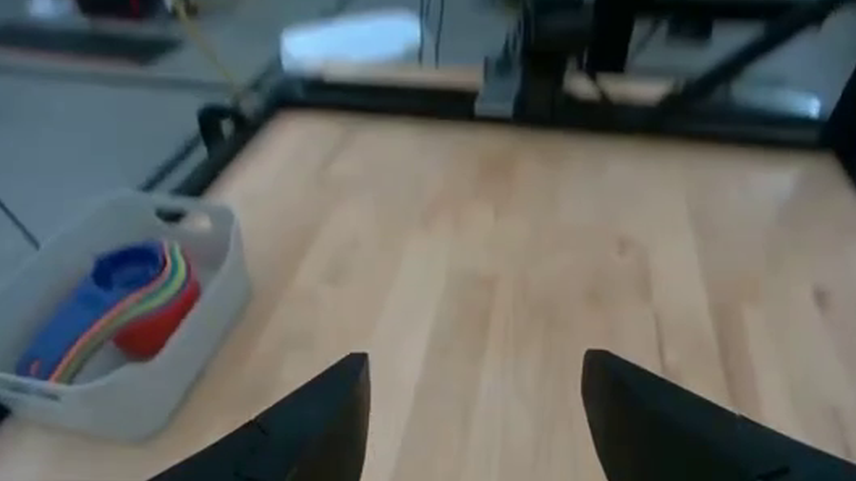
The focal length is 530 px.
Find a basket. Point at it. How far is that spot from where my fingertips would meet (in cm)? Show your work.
Where the fingertips would meet: at (480, 380), depth ≈ 11.0 cm
Basket: at (123, 397), depth ≈ 33.8 cm
Forward = object depth - fingertip depth = 33.8 - 11.0 = 22.8 cm
Right of the fingertips ≈ -21.0 cm
Down from the fingertips ≈ 5.2 cm
Straight-line distance = √(forward² + right² + down²) = √(22.8² + (-21.0)² + 5.2²) = 31.4 cm
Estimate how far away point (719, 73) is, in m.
0.626
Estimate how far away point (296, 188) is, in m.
0.597
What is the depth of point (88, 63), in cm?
263.4
